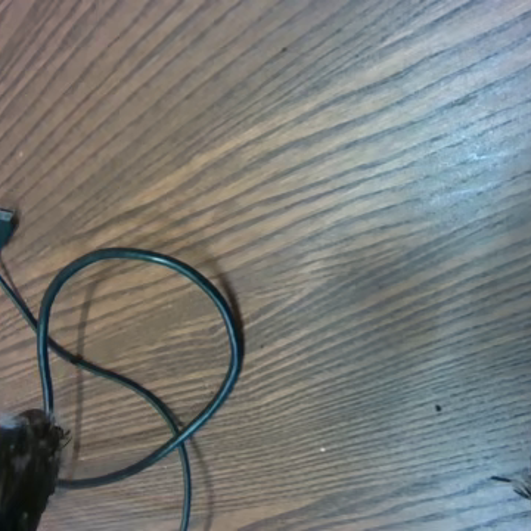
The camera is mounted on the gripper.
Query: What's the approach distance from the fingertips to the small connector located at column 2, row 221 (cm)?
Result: 17.9 centimeters
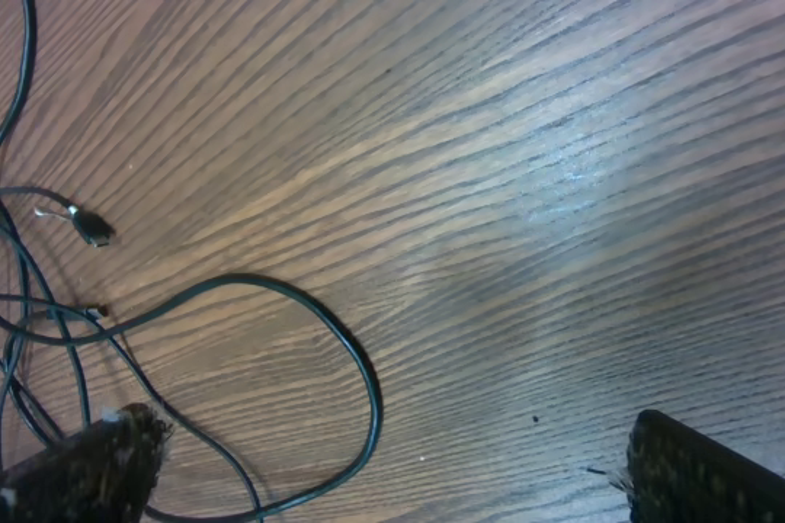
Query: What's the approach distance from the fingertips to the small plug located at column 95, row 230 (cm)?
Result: 18.5 centimeters
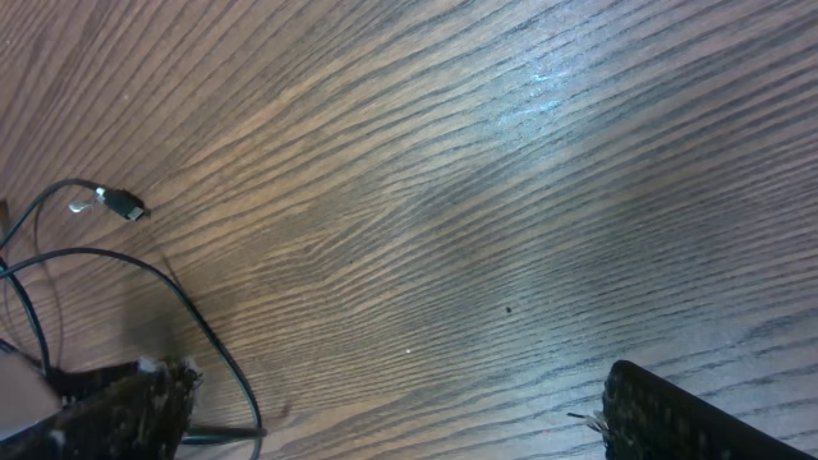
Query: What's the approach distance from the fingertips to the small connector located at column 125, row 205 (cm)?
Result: 17.1 centimeters
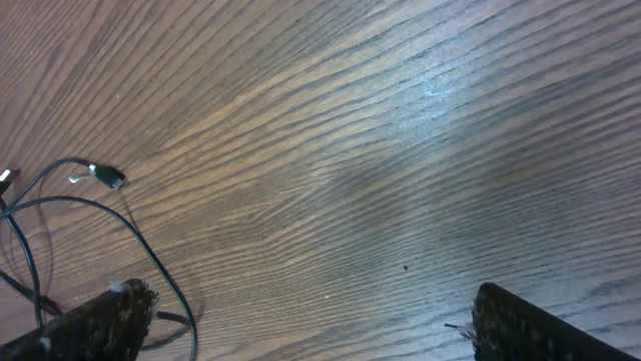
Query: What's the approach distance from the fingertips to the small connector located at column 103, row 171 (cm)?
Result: 17.8 centimeters
